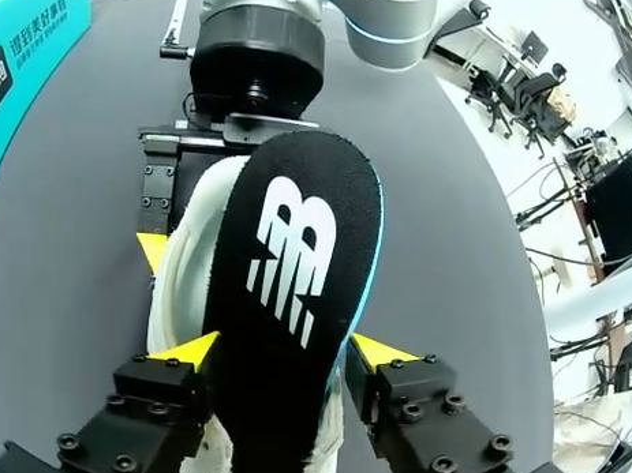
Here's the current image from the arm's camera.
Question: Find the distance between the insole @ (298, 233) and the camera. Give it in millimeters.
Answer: 98 mm

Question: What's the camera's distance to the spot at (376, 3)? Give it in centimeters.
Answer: 18.7 cm

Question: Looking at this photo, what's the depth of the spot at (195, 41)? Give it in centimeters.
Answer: 31.8 cm

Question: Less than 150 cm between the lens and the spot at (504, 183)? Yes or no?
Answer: no

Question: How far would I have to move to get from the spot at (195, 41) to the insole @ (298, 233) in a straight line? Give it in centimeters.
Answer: 39.1 cm

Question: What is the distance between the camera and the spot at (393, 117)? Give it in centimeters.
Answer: 37.2 cm

